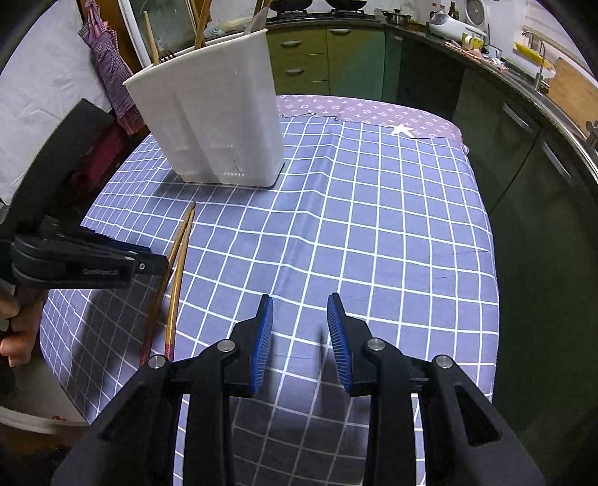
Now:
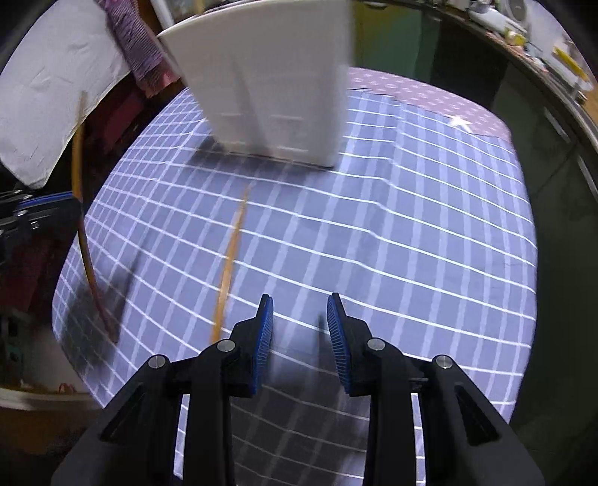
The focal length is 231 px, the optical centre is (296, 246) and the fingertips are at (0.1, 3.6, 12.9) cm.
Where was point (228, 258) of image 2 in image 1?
[178, 270]
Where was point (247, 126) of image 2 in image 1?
[196, 157]
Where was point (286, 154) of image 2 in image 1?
[231, 180]
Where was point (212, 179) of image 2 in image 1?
[173, 206]
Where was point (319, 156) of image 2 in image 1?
[256, 178]
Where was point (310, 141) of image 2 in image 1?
[246, 165]
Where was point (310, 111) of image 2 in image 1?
[238, 140]
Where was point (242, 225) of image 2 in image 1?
[191, 242]
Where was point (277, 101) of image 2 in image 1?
[213, 133]
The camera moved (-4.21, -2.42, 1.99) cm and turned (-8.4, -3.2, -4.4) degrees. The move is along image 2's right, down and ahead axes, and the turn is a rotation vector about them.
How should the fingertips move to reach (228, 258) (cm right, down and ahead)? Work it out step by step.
Same point in image 1: (178, 270)
Lens distortion: too large to triangulate
Depth by eye ≈ 19.1 cm
Right of the camera ≈ -5.8 cm
Down from the camera ≈ 1.0 cm
Offset = (right, down, depth) - fingertips = (-5.8, 1.0, 19.1) - (0.1, 3.6, 12.9) = (-5.9, -2.6, 6.2) cm
Would closing now pinch that exact spot? no
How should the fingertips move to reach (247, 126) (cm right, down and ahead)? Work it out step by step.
Same point in image 1: (196, 157)
Lens distortion: too large to triangulate
Depth by eye ≈ 19.0 cm
Right of the camera ≈ -4.6 cm
Down from the camera ≈ -11.2 cm
Offset = (right, down, depth) - fingertips = (-4.6, -11.2, 19.0) - (0.1, 3.6, 12.9) = (-4.7, -14.8, 6.1) cm
Would closing now pinch that exact spot? no
